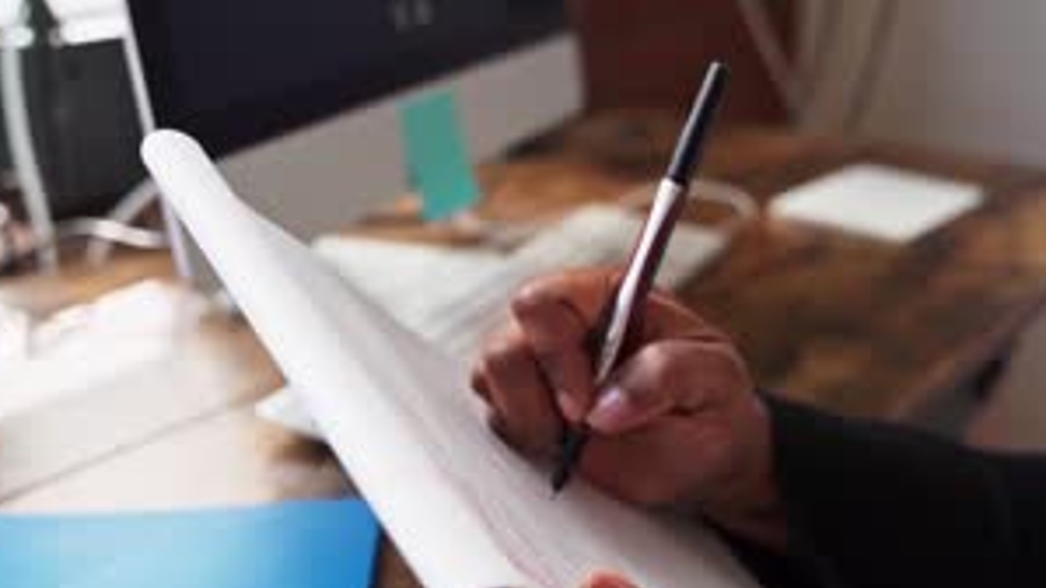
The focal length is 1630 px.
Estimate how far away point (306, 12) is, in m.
0.677
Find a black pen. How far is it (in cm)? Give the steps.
Position in the image: (645, 260)
Endpoints: (554, 491), (722, 64)
Apparent span = sqrt((722 - 554)^2 + (491 - 64)^2) = 459 px
Physical span ≈ 15.0 cm
Distance from the camera = focal length * physical span / apparent span = 1630 * 15.0 / 459 = 53.3 cm
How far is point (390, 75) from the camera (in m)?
0.728
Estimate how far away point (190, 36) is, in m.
0.614
